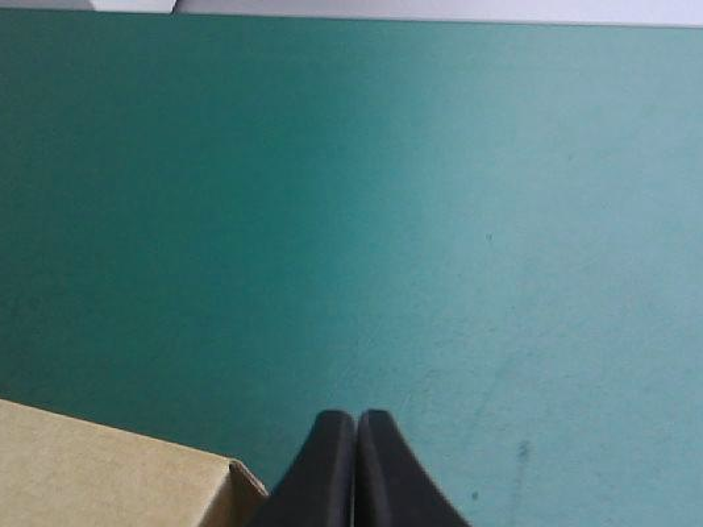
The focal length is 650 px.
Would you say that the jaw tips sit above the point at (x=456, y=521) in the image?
Yes.

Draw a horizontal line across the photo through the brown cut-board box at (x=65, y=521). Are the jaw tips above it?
Yes.

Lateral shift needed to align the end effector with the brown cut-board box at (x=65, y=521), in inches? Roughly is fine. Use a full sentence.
The left/right gap between the gripper fingers and the brown cut-board box at (x=65, y=521) measures 3 in to the left.

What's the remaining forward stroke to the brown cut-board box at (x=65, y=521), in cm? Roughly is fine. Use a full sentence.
In the pointing direction, the distance still to close between the jaws and the brown cut-board box at (x=65, y=521) is 5 cm.

